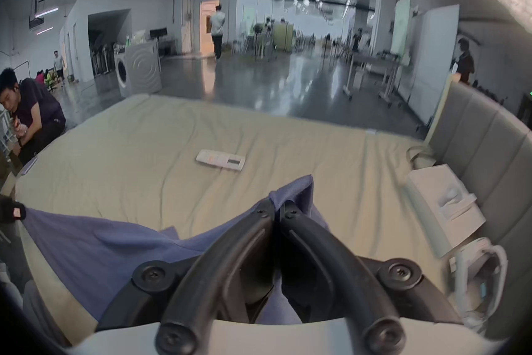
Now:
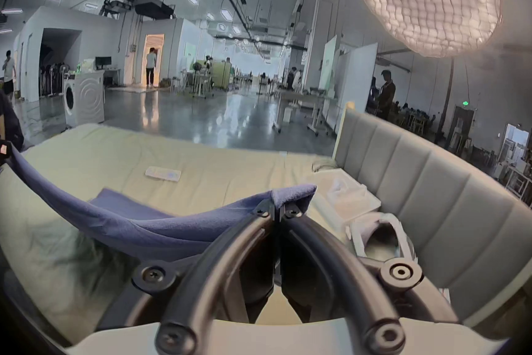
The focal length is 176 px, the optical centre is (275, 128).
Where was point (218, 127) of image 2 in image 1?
[281, 91]
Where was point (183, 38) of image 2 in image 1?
[240, 2]
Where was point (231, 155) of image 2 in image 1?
[307, 130]
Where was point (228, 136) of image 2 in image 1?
[290, 100]
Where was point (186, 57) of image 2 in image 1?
[245, 21]
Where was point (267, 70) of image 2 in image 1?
[330, 32]
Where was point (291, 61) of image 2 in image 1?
[356, 22]
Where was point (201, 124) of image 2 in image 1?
[264, 87]
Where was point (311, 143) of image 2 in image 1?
[384, 114]
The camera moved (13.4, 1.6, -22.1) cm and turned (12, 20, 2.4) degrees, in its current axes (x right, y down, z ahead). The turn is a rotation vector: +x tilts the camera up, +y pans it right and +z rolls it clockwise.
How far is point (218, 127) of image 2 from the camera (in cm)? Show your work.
Same point in image 1: (281, 91)
Lens distortion: small
With the camera's turn undone = (281, 91) rotated by (-12, -20, -2.4) degrees = (217, 129)
Shift in y = 129 - 127 = 2 px, too small to triangulate
Estimated depth ≈ 300.7 cm
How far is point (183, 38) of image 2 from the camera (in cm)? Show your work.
Same point in image 1: (240, 2)
Lens distortion: too large to triangulate
Estimated depth ≈ 584.5 cm
